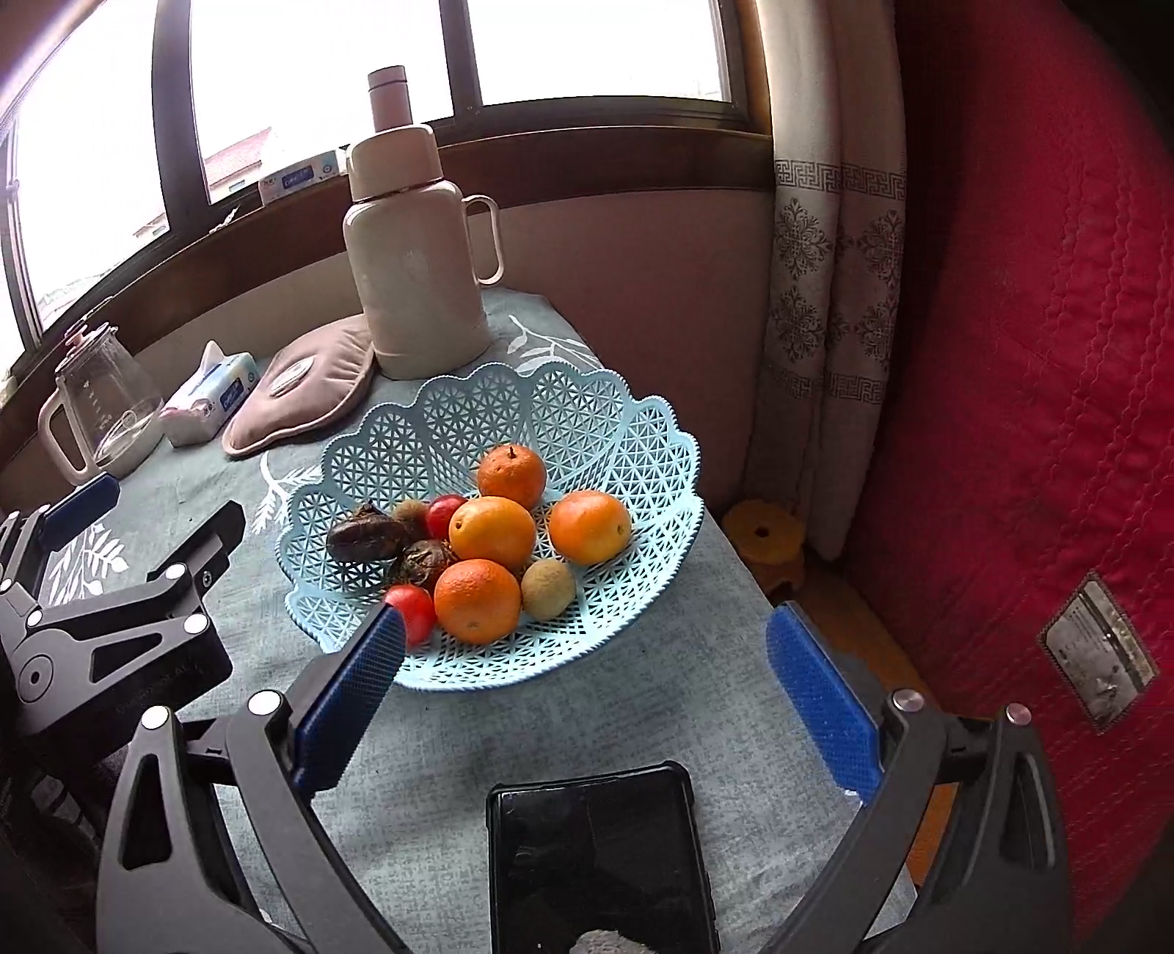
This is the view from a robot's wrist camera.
Determine whether the light blue lattice basket or the black phone is closer to the camera.
The black phone, it seems.
Please report the distance between the lens and the tan round fruit. (Unit: centimetres) A rough figure will do.
Depth: 20 cm.
